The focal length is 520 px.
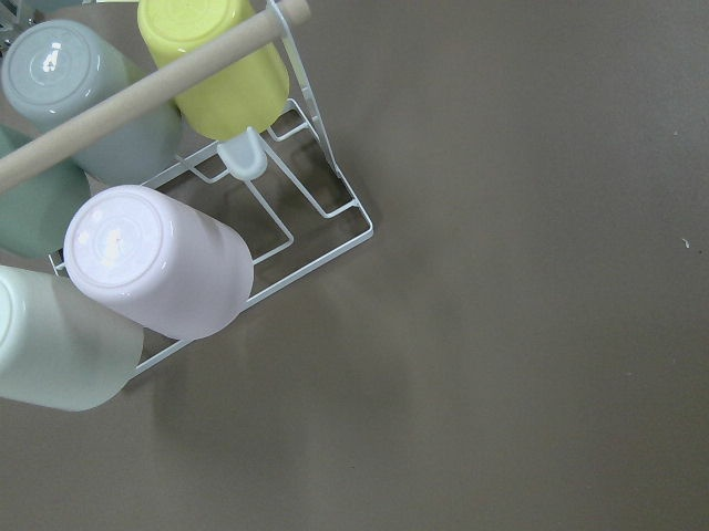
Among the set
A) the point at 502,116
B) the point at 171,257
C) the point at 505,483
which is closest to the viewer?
the point at 171,257

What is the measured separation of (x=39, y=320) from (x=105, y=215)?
0.193 ft

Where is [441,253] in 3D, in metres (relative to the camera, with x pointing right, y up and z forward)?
(0.065, 0.011, 0.385)

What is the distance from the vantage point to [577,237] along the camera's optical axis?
37.8cm

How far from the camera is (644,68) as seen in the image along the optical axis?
15.96 inches

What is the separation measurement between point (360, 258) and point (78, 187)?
19.5 cm

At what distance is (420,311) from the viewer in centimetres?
37.6

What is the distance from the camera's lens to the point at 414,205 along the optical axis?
396 mm

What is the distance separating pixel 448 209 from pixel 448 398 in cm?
14.0

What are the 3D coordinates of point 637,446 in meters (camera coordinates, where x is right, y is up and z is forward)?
(0.188, -0.119, 0.342)

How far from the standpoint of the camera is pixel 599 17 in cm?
41.9

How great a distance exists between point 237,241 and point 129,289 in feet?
0.260

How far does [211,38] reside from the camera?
26.1 cm

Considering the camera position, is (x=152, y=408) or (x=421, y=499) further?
(x=152, y=408)

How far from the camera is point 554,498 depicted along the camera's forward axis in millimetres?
339

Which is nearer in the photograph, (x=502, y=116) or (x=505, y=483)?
(x=505, y=483)

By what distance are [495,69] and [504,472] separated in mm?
308

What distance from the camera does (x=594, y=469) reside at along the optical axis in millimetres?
341

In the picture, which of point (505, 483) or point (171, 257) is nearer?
point (171, 257)

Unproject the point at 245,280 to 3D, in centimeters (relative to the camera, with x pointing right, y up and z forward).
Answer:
(-6.3, -0.7, 29.5)

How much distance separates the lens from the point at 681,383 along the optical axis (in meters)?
0.348

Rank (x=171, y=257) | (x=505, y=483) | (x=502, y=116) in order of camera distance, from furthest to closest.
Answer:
1. (x=502, y=116)
2. (x=505, y=483)
3. (x=171, y=257)

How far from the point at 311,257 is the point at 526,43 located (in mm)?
248
